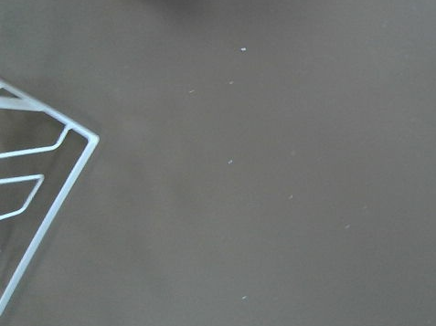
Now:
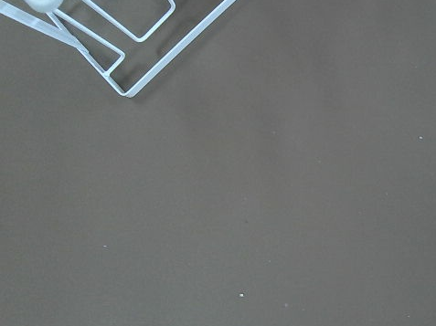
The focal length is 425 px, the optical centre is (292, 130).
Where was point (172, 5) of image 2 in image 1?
out of view
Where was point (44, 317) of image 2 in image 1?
out of view
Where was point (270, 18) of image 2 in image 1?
[80, 238]
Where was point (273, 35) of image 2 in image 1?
[88, 251]
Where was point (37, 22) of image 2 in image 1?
out of view
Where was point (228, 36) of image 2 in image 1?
[50, 263]
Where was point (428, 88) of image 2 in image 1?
[233, 260]
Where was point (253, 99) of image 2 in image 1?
[87, 313]
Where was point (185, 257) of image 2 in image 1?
out of view
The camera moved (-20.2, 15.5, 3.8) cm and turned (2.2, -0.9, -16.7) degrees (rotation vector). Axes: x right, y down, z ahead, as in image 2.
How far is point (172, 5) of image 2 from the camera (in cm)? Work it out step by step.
Match in image 1: out of view, so can't triangulate
Depth by eye ≈ 36.9 cm
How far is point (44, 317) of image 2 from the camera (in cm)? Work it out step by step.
Match in image 1: out of view, so can't triangulate
Depth by eye ≈ 36.4 cm
